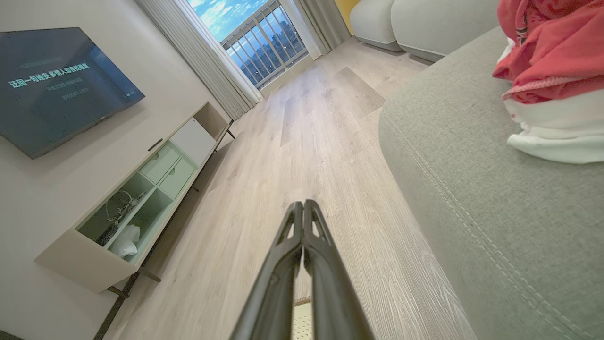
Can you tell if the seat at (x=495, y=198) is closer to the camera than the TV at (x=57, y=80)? Yes
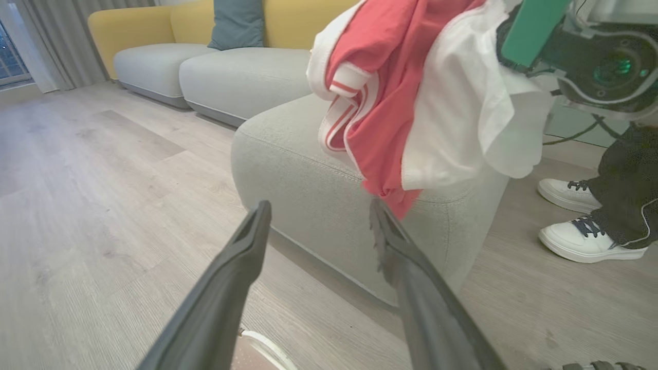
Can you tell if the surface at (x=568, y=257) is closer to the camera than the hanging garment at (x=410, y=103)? No
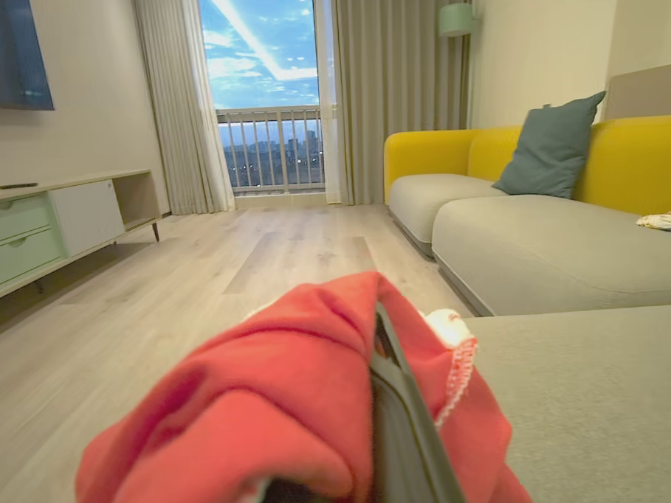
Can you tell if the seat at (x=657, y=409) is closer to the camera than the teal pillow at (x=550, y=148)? Yes
